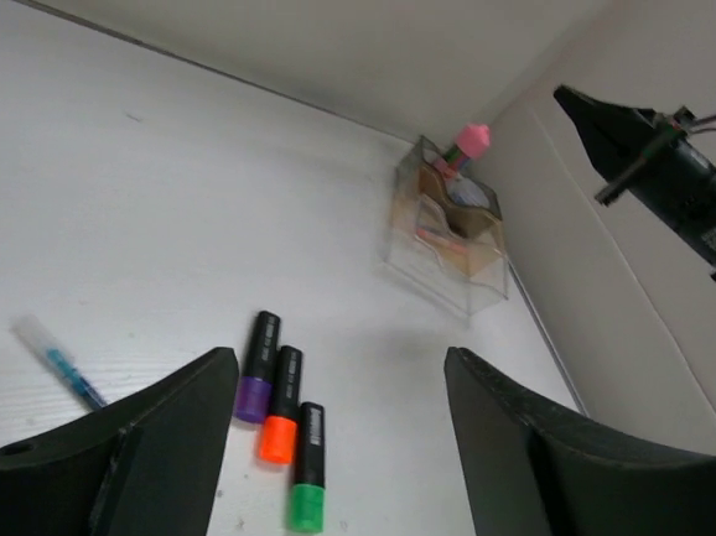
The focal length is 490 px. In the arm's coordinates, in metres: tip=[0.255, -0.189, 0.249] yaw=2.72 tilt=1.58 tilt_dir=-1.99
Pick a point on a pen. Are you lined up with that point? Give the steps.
Pen: pixel (29, 331)
Where the gripper would land if it went straight down: (124, 531)
Offset right in the picture ≈ -0.098 m
Offset up in the picture ≈ 0.112 m
Picture right, in the arm's axes = (cos(yaw), sin(yaw)) = (cos(2.72), sin(2.72)) = (-0.912, 0.409)
Picture up, in the arm's axes = (-sin(yaw), cos(yaw)) = (-0.409, -0.912)
Move = offset right · picture right + offset up · picture up = -0.098 · (-0.912, 0.409) + 0.112 · (-0.409, -0.912) = (0.044, -0.142) m
New position = tip + move = (0.255, -0.189) + (0.044, -0.142) = (0.299, -0.331) m
Length of the move = √(0.044² + (-0.142)²) = 0.149 m
Lined up (within 0.02 m)? 0.149 ≥ 0.02, so no
